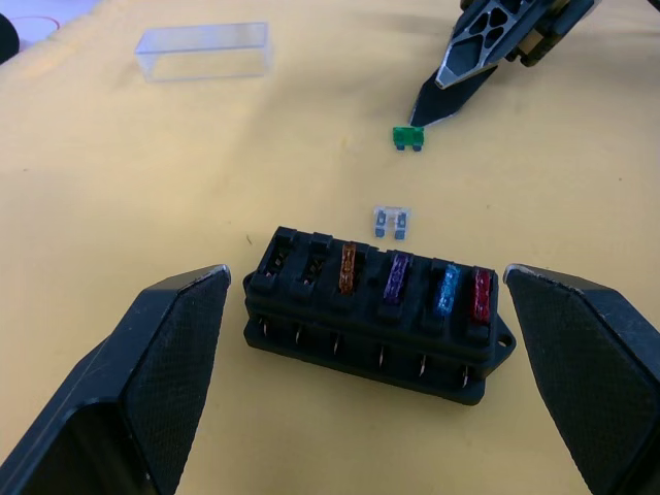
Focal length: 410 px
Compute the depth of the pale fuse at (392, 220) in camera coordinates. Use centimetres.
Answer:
19.4 centimetres
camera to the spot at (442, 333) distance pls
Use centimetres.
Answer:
13.2 centimetres
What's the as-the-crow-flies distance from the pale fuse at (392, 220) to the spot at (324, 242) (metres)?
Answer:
0.054 metres
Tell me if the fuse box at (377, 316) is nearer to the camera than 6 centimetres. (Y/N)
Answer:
N
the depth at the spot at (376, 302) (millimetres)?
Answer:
139 millimetres
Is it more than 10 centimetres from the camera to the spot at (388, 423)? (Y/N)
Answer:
Y
